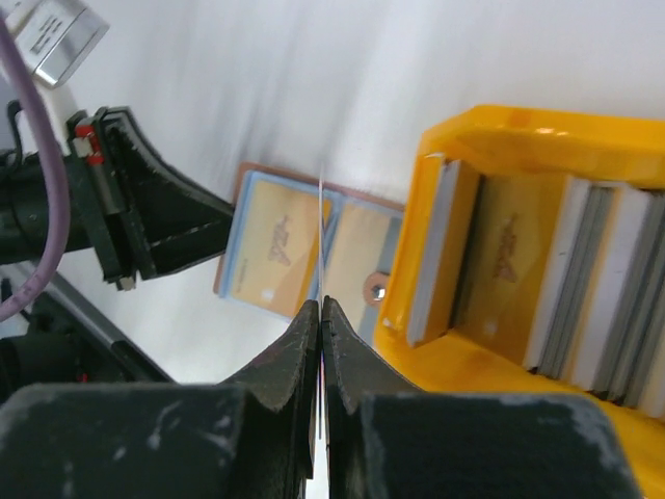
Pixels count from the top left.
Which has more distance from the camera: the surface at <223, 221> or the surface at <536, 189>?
the surface at <223, 221>

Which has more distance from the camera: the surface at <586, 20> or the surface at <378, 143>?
the surface at <378, 143>

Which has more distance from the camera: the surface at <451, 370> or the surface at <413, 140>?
the surface at <413, 140>

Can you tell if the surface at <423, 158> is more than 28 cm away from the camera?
nope

